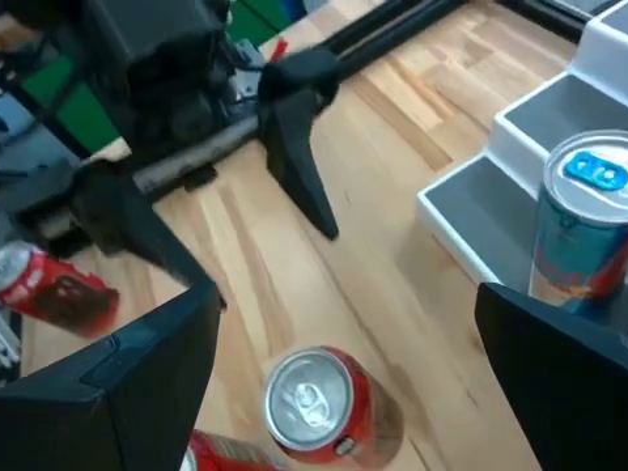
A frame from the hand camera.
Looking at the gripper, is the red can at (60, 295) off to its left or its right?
Left

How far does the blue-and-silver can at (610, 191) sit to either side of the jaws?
0.115 metres right

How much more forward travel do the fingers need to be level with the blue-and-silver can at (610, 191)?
0.082 metres

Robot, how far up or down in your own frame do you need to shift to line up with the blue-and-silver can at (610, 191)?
0.008 metres up

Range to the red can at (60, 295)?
0.417 metres

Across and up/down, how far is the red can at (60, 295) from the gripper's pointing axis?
0.265 metres left / 0.148 metres down

